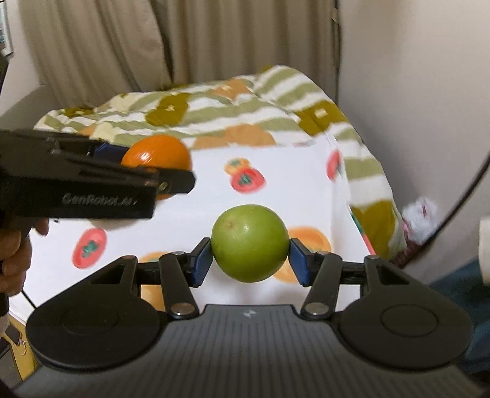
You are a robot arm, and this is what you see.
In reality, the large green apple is 4.5 cm wide.
